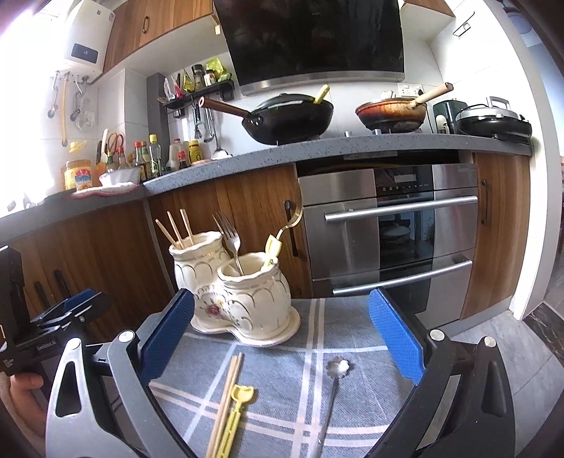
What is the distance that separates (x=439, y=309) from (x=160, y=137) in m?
1.525

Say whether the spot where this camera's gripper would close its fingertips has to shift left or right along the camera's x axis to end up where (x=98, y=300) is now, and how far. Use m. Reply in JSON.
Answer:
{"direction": "left", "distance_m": 0.167}

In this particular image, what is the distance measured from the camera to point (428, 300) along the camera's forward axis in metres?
0.586

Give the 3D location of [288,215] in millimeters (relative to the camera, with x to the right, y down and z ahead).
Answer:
(22, -40, 544)

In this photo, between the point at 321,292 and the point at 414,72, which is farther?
the point at 414,72

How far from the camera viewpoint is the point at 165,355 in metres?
0.070

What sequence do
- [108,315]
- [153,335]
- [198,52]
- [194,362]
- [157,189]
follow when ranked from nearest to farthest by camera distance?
[153,335], [194,362], [108,315], [157,189], [198,52]

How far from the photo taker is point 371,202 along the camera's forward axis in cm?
53.1

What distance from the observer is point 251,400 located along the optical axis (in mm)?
186

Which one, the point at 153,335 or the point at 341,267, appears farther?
the point at 341,267

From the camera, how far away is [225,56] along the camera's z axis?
35.02 inches

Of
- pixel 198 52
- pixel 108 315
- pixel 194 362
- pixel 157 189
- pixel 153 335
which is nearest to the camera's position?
pixel 153 335

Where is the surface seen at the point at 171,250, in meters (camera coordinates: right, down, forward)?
(-0.151, 0.028, 0.277)

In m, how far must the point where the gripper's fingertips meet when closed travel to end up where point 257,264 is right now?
0.173

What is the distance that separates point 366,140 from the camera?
18.30 inches

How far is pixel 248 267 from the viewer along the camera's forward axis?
30.1 centimetres

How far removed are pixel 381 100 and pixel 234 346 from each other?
2.819 feet

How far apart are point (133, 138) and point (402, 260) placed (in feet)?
4.228

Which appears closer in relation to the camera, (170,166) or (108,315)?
(108,315)

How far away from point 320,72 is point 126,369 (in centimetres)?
119.9

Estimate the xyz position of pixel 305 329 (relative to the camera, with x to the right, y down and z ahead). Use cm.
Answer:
(3.9, 14.5, 29.6)

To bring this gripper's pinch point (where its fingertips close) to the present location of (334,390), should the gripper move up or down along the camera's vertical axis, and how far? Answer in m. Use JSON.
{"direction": "down", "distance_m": 0.136}

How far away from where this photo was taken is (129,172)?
64.7 centimetres

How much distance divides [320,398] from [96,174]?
1138 millimetres

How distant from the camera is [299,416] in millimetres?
157

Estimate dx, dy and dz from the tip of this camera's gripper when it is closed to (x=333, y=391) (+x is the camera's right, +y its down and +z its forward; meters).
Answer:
(0.057, 0.136, 0.051)

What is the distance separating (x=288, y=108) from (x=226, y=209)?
0.379 meters
